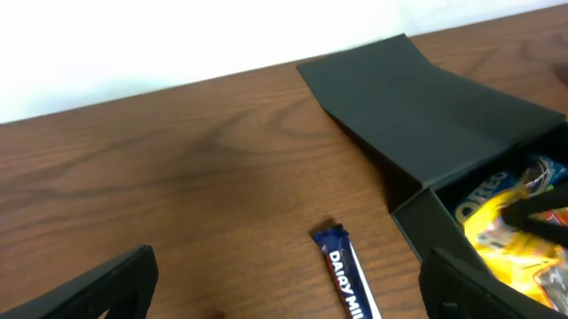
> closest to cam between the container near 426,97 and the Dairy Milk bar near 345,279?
The Dairy Milk bar is in front.
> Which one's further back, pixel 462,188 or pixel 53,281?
Pixel 462,188 is the farther one.
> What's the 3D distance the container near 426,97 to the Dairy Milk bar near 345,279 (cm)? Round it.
Approximately 26 centimeters.
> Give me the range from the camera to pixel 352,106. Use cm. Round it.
Estimated at 39 centimeters.
